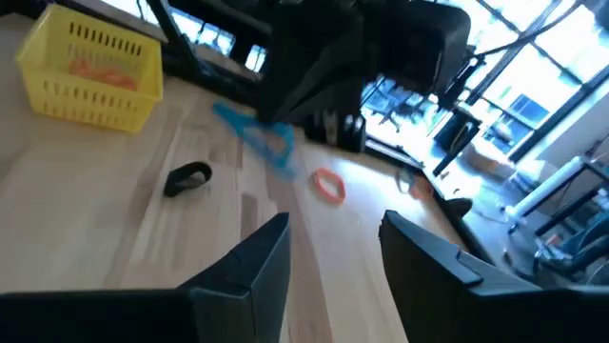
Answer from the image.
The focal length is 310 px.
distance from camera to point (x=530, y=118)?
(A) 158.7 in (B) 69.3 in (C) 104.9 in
A

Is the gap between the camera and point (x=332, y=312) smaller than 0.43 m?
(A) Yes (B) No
A

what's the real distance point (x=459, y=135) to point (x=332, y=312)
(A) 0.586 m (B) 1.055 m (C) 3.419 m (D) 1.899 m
C

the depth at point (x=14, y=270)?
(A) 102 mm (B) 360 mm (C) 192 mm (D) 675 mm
C

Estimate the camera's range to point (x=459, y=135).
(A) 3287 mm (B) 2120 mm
A

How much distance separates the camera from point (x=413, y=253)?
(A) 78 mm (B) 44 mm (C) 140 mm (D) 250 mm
A

